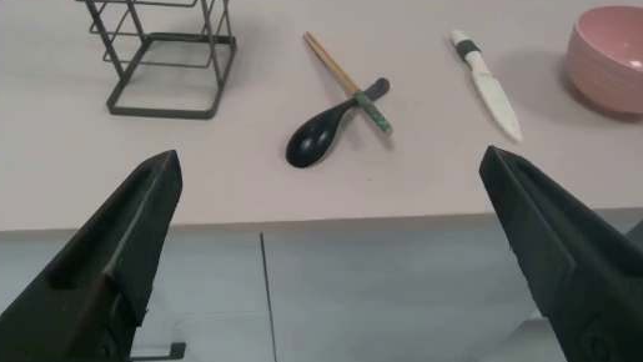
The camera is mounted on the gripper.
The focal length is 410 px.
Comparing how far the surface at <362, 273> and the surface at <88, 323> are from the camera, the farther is the surface at <362, 273>.
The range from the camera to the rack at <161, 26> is 52.6 centimetres.
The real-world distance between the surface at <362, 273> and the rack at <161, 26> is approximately 40.7 centimetres.
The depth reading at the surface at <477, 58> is 50.9 centimetres.
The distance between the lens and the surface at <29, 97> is 42.4 centimetres.
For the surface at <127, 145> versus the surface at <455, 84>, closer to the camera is the surface at <127, 145>.
